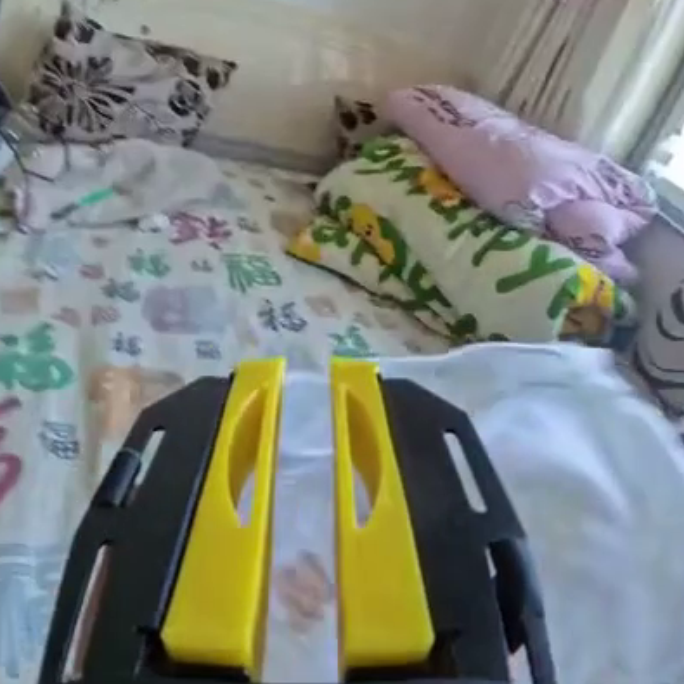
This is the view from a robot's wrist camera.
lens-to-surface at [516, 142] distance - 1.72 m
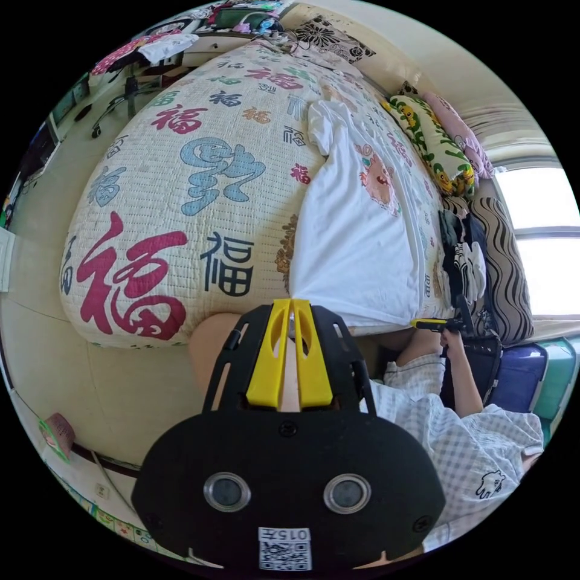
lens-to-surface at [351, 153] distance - 0.54 m
